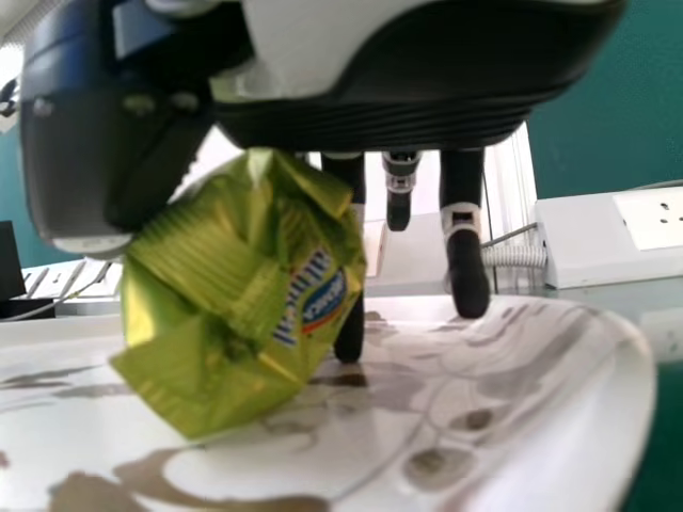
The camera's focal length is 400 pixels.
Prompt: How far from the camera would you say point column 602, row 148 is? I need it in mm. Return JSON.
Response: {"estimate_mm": 454}

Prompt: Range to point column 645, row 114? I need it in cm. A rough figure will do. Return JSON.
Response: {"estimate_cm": 43}

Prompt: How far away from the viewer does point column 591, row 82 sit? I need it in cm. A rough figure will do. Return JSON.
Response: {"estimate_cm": 45}

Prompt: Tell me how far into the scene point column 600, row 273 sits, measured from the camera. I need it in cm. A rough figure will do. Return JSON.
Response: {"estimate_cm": 36}

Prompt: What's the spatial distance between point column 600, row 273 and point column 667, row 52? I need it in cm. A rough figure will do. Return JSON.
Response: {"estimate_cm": 35}

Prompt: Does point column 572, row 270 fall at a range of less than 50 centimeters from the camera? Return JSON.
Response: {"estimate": true}

